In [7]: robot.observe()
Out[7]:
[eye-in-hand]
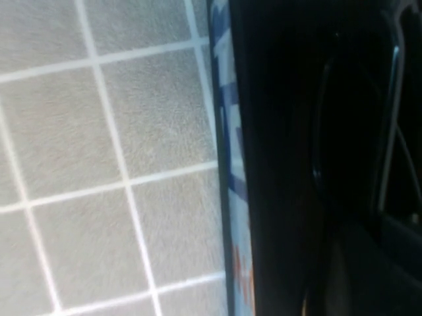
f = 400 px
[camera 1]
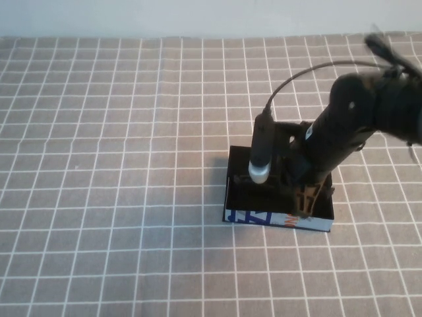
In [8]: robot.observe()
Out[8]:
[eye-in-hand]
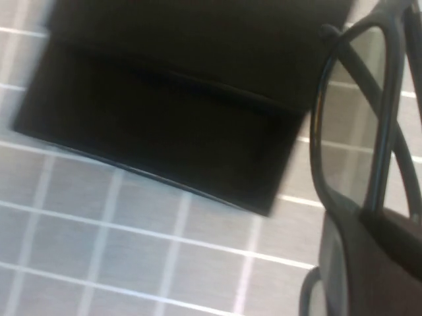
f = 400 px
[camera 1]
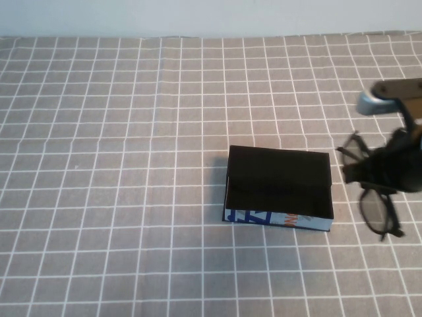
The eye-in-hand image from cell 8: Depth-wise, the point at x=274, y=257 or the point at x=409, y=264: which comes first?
the point at x=409, y=264
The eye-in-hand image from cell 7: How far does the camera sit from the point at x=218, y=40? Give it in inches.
~5.9 in
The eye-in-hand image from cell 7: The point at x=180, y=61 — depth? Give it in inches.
~6.2 in
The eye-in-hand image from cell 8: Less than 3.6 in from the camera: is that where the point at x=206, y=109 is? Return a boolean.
false
